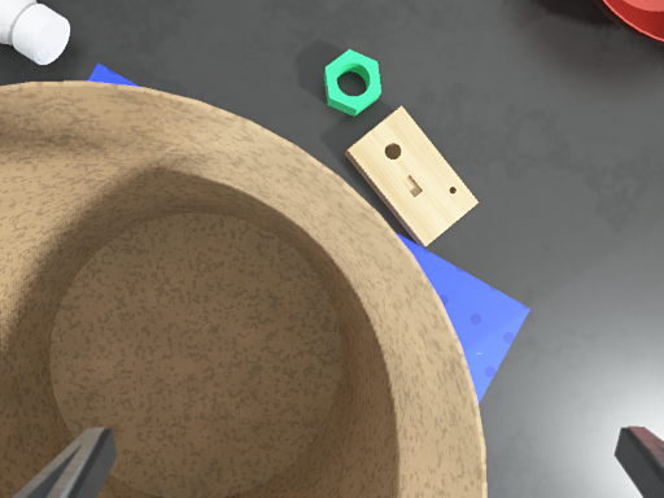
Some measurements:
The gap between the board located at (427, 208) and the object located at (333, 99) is 14 millimeters.
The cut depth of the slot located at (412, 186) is 4 millimeters.
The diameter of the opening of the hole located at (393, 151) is 10 millimeters.
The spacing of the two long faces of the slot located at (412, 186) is 7 millimeters.
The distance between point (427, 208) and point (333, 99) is 88 millimeters.
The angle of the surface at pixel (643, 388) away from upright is 90 degrees.
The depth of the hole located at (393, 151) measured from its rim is 14 millimeters.
